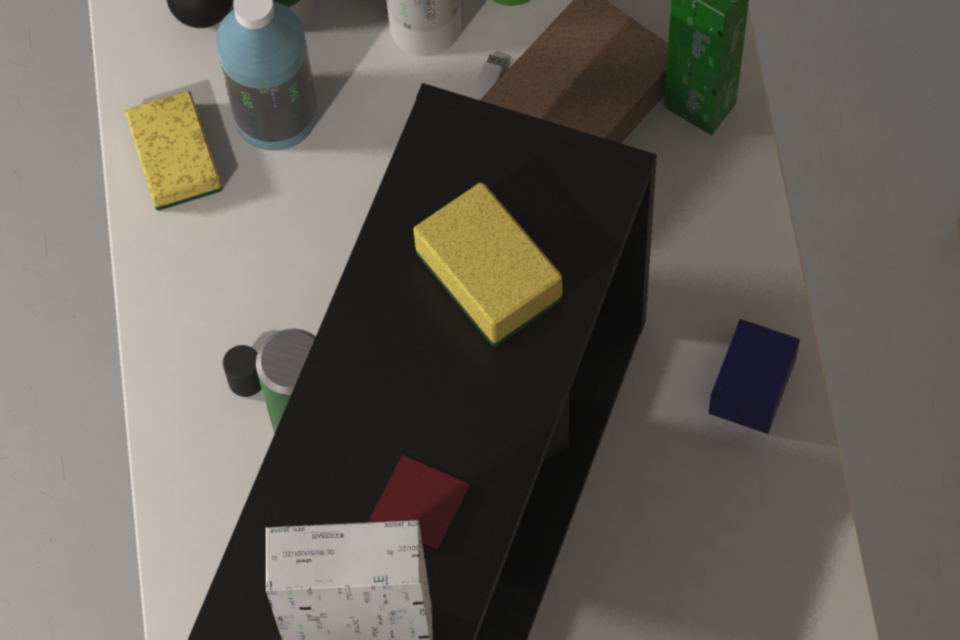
### Tell me the depth offset from the tile seen at <421, 500> to the spot at <652, 306>.
Roughly 1.2 feet

### Is the bottle seen at <267, 74> set back farther from the camera than the spot at <378, 555>?
Yes

### 10 feet — is the spot at <540, 499> closer than that to the camera?
Yes

### How far is the tile seen at <421, 500> from the sponge seen at <488, 264>?
Roughly 0.5 feet

### Camera distance of the sponge seen at <488, 264>?
Roughly 5.8 feet

### What's the 3D distance the bottle seen at <267, 74> to the spot at <540, 499>?
Roughly 1.3 feet

### The spot at <651, 106>: more than 3 feet from the lens or not?
Yes

